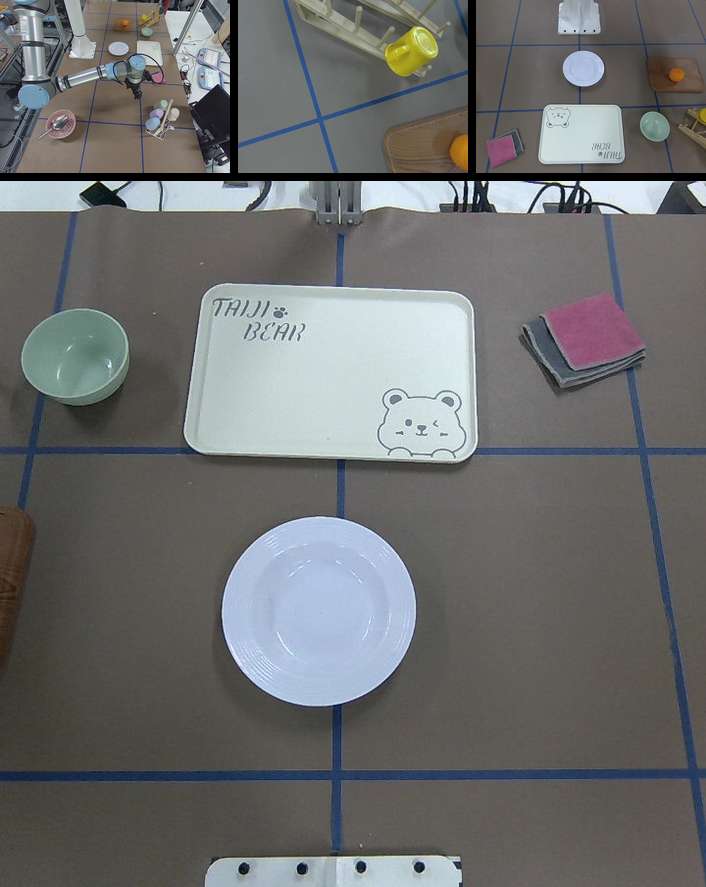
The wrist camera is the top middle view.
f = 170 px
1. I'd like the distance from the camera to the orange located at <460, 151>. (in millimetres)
That's 331 millimetres.
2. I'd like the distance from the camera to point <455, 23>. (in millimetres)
That's 408 millimetres.
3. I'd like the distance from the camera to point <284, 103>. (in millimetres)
That's 367 millimetres.
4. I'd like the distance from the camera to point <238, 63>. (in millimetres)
That's 366 millimetres.
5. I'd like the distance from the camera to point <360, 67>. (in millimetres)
That's 384 millimetres.
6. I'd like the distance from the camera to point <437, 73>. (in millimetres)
That's 396 millimetres.
